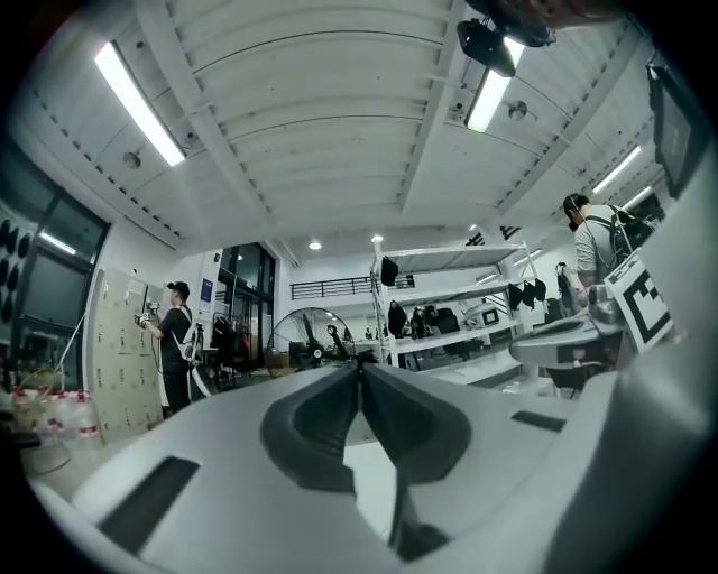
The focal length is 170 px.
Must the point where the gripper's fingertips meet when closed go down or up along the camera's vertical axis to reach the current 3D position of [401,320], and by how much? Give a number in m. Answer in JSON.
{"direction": "down", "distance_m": 0.232}

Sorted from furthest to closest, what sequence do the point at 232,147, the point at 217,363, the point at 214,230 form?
the point at 217,363
the point at 214,230
the point at 232,147

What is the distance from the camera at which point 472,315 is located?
5.195 feet

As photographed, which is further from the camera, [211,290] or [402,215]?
[211,290]

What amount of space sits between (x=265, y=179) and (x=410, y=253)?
1.792 metres

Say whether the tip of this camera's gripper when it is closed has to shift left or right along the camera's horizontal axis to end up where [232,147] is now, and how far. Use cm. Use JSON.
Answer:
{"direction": "left", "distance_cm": 121.6}

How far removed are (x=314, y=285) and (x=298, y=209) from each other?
5512mm

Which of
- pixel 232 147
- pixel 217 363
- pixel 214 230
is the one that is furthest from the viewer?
pixel 217 363

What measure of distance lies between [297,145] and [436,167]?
1581mm

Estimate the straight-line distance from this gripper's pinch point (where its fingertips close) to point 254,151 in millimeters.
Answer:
2047

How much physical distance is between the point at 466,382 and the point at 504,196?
2.920 metres

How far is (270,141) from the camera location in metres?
1.209

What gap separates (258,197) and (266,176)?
33.1 centimetres

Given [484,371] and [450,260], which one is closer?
[484,371]

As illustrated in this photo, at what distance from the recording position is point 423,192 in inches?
83.12

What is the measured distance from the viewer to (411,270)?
2.073 metres

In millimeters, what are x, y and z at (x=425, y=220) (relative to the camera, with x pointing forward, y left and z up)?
(2310, -976, 924)

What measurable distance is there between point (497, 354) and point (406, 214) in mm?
2221

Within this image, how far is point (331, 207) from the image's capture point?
225.6cm

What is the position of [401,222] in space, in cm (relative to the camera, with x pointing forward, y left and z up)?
(232.8, -60.4, 87.5)

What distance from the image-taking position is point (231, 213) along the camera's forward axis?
1.937 m

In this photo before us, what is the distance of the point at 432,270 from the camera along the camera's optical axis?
2.113 meters

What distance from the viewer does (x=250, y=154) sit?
1.269 meters

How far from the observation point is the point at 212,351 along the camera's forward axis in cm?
245.1

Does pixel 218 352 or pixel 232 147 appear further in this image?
pixel 218 352

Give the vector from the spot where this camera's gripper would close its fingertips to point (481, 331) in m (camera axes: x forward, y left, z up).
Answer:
(1.205, -1.105, -0.384)

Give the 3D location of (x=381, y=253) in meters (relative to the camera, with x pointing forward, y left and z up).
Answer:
(1.523, -0.209, 0.268)
